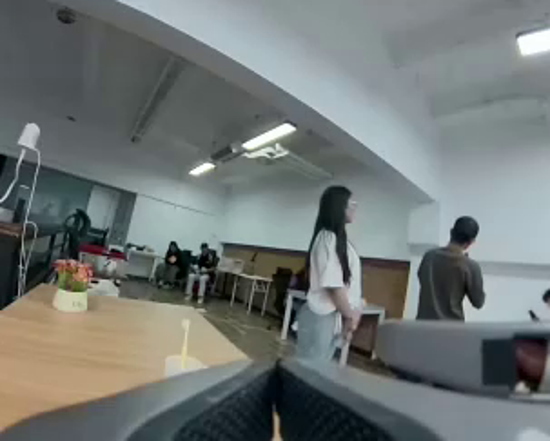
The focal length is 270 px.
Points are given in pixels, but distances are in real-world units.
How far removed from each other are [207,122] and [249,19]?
133.25 inches

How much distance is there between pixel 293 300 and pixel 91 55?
14.940ft

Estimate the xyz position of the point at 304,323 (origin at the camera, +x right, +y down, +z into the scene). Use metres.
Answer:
(0.170, 0.599, 1.521)

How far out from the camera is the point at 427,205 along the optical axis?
3.074 metres

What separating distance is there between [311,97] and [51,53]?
153.78 inches

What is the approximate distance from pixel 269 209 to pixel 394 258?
280.5 cm

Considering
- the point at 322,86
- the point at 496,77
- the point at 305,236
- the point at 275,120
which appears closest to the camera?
the point at 322,86

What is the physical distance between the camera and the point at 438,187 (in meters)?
3.022

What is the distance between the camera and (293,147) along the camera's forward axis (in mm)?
4715

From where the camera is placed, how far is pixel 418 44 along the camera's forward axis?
7.485 feet

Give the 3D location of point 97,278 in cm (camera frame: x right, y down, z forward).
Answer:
(-139.8, 45.9, 189.6)

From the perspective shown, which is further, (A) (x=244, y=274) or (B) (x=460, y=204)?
(A) (x=244, y=274)

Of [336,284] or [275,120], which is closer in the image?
[336,284]

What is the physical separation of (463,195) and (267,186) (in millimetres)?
3843

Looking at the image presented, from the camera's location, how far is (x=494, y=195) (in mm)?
2556

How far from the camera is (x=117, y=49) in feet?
9.669

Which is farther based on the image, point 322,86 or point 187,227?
point 187,227

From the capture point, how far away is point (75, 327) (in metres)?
0.721

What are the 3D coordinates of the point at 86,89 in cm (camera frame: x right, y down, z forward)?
(-317.2, -222.8, 380.3)

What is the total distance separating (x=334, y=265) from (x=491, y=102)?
2940mm

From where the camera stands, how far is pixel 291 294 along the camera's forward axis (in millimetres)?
3859

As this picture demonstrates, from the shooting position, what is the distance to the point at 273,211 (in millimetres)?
5524

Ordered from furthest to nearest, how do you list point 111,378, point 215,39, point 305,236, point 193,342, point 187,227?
1. point 187,227
2. point 305,236
3. point 215,39
4. point 193,342
5. point 111,378
